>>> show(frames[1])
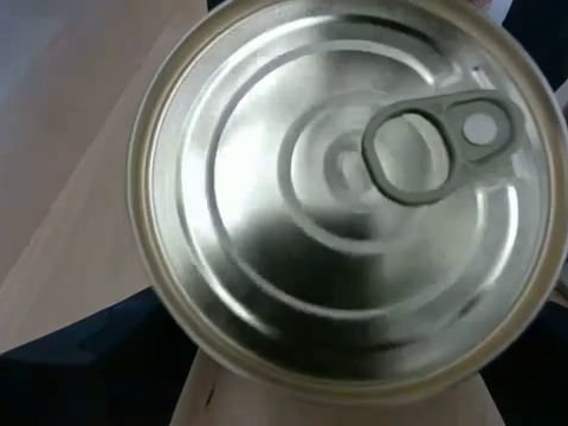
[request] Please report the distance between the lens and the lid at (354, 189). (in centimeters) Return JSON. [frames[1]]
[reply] {"answer_cm": 7.2}
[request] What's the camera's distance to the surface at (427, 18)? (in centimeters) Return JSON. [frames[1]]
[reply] {"answer_cm": 7.5}
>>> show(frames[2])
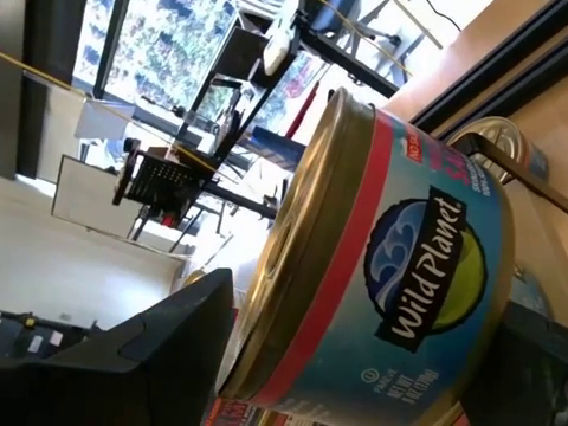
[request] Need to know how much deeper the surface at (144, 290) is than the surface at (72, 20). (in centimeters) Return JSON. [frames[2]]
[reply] {"answer_cm": 88.2}
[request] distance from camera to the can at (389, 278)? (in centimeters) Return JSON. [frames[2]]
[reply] {"answer_cm": 7.0}
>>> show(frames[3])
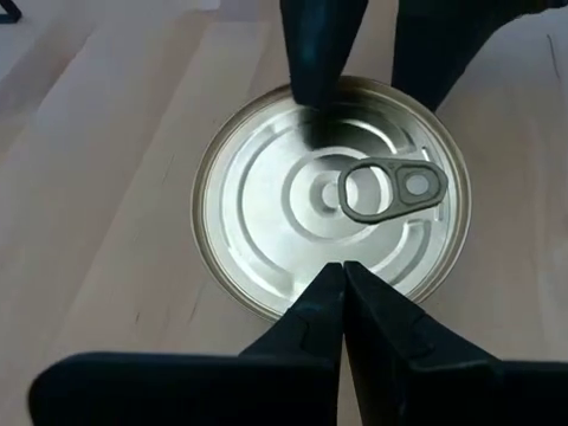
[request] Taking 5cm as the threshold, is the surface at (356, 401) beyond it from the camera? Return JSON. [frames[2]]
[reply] {"answer": true}
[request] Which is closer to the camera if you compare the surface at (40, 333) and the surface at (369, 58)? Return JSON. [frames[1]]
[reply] {"answer": "surface at (369, 58)"}
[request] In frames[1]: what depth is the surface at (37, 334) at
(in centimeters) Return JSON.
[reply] {"answer_cm": 11.1}
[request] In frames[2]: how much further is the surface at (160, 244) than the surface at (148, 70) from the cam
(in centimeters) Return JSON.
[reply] {"answer_cm": 83.5}
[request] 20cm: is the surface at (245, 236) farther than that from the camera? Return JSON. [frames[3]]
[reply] {"answer": false}
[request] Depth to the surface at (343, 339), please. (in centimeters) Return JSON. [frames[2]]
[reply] {"answer_cm": 7.1}
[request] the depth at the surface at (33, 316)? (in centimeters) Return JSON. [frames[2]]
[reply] {"answer_cm": 230.4}
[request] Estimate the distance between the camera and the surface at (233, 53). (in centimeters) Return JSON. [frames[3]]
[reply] {"answer_cm": 21.7}
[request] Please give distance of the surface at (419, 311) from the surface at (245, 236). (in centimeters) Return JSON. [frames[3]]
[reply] {"answer_cm": 5.3}
